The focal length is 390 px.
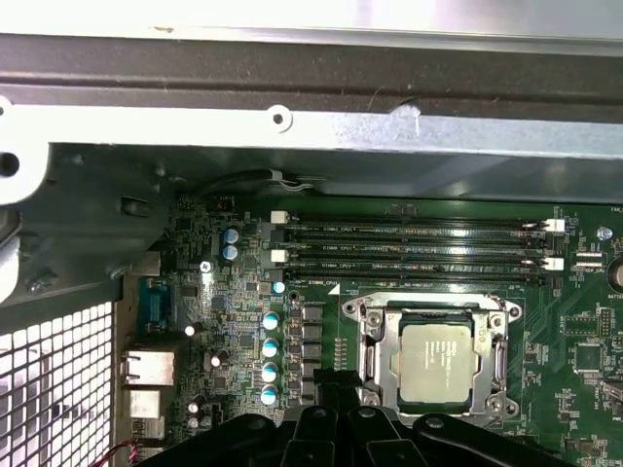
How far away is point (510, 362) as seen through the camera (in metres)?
0.220

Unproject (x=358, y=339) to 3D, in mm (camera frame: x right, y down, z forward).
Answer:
(27, 57, 216)

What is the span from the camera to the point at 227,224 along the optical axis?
0.713 ft

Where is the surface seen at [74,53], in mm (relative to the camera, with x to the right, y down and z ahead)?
(-42, -33, 67)

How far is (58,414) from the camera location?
0.141m

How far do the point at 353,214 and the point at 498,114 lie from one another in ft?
0.489

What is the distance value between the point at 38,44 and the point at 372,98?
0.196 ft

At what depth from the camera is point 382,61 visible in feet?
0.222

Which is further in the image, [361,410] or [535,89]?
[361,410]

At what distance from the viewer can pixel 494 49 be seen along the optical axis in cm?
6.9

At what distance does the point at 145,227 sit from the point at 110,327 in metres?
0.062

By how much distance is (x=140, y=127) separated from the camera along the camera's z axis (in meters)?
0.069

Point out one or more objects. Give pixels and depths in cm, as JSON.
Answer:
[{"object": "silvery cpu cover", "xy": [368, 358], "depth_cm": 21.4}]

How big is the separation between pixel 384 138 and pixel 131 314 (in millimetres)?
175

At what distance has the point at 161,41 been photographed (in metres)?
0.067

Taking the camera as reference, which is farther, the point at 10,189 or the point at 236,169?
the point at 236,169

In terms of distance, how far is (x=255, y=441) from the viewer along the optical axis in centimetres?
9.5

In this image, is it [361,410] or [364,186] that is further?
[364,186]
